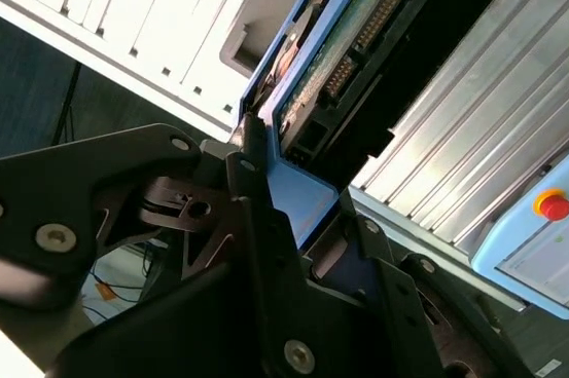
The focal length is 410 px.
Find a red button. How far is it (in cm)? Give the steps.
Pixel: (555, 208)
Endpoints: (546, 217), (565, 198)
Span in pixels = √((565 - 546)² + (217 - 198)²) = 27 px
Physical span ≈ 2.8 cm
Distance from the camera = focal length × physical span / span in pixels = 410 × 2.8 / 27 = 42.5 cm
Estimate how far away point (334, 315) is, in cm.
8.8
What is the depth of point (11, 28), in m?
1.195
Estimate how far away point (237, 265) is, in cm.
8.7
